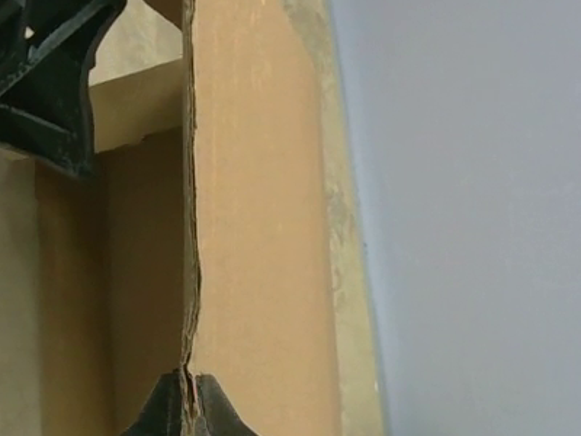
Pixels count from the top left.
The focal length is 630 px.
Work out how far pixel <366, 390> is from the camera's viewpoint.
It's roughly 0.697 m from the lens.

pixel <456, 108> vs pixel <64, 385>, which is further away
I think pixel <456, 108>.

Which is nearer to us in this shot, pixel <29, 247> or pixel <366, 58>?
Looks like pixel <29, 247>.

How far away from the viewer does pixel <497, 350> sit?
Its depth is about 0.668 m.

Pixel <50, 191> — depth?
Looks like 0.447 m.

